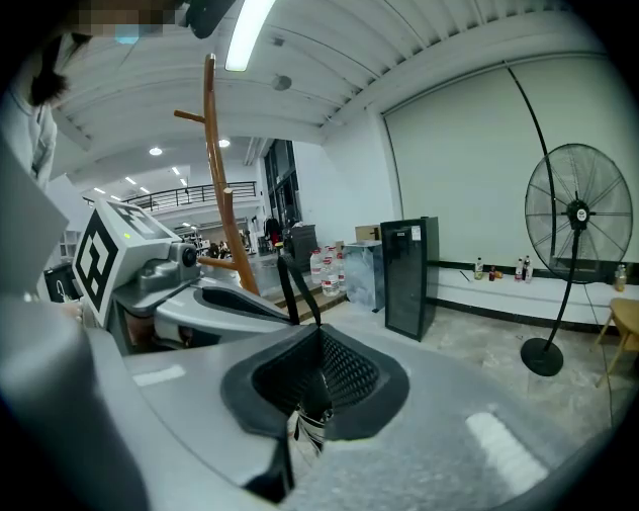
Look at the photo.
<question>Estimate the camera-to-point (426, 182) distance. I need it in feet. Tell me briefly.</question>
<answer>About 4.7 feet from the camera.</answer>
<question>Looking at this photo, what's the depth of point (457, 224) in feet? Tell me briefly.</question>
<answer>The depth is 4.2 feet.</answer>
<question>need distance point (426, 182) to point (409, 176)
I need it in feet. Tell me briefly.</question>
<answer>Roughly 0.7 feet in a straight line.</answer>
